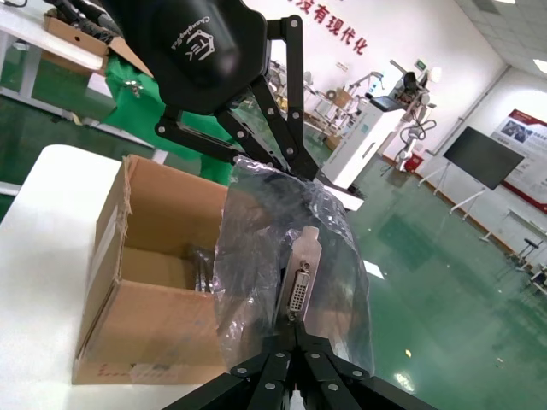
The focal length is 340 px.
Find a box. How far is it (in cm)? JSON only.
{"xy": [149, 329], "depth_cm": 33.1}
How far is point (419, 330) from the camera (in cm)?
239.9
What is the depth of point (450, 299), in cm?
318.3
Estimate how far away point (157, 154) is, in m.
1.503
